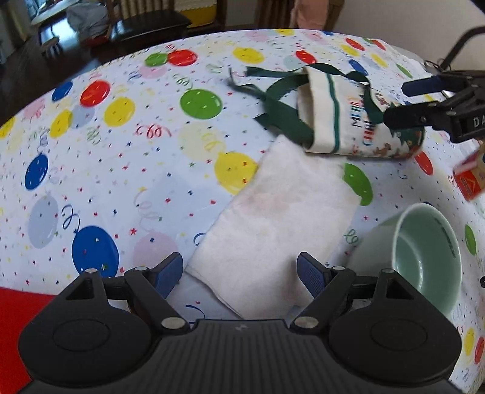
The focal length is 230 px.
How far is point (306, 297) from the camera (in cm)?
15.5
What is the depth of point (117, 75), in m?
0.231
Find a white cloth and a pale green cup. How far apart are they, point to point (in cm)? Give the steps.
White cloth: pixel (297, 205), depth ≈ 18.3 cm
Pale green cup: pixel (416, 242), depth ≈ 14.2 cm
Offset across the image ≈ 10.2 cm
Depth offset = 18.3 - 14.2 = 4.1 cm
Straight-line distance = sqrt(offset across the image^2 + depth offset^2) = sqrt(10.2^2 + 4.1^2) = 11.0 cm
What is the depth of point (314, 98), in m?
0.195
